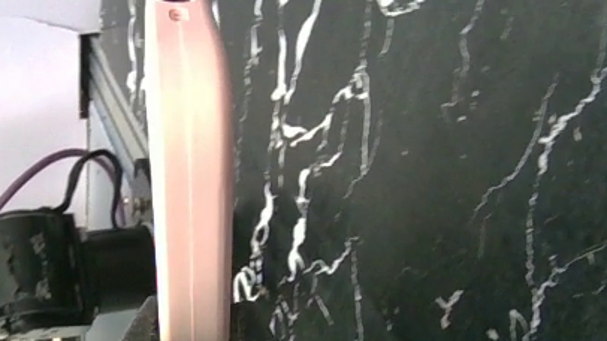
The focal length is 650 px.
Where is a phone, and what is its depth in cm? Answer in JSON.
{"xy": [186, 69], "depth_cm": 9.1}
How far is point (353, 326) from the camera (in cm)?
26.7
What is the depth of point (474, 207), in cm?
19.6
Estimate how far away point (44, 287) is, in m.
0.412
